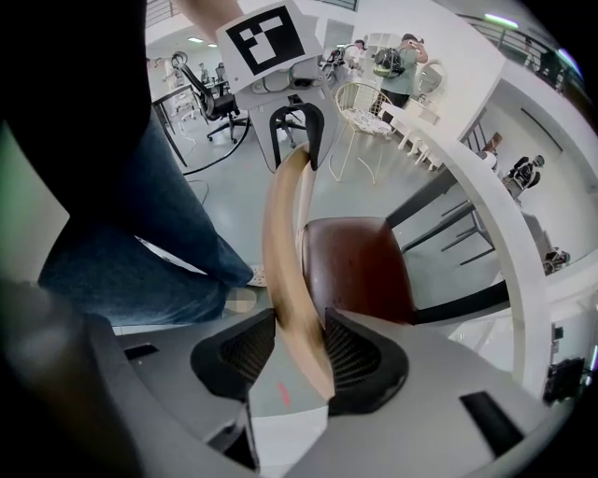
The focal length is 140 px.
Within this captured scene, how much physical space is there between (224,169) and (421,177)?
2292mm

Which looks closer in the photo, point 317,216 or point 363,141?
point 317,216

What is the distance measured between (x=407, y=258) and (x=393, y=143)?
203.2cm

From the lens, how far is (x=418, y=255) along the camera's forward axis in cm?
88.0

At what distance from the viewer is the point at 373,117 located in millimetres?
915

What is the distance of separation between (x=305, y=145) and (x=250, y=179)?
103.6 centimetres

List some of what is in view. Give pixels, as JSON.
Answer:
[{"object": "seat", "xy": [354, 266]}, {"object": "rail", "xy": [285, 252]}]

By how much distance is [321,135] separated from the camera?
15.6 centimetres

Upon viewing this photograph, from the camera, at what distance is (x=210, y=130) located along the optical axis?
4.884 feet

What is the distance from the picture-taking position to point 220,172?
1.10m

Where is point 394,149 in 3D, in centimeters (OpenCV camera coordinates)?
(139.4, -132.1, 162.9)

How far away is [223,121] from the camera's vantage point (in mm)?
1503

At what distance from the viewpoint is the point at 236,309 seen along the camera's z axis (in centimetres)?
69.4

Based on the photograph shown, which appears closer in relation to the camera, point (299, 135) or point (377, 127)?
point (377, 127)

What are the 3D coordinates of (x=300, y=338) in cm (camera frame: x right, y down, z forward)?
(0.0, 7.6, 9.5)

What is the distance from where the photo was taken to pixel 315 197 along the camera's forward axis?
3.443 ft

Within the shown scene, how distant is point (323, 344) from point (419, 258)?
3.860 feet
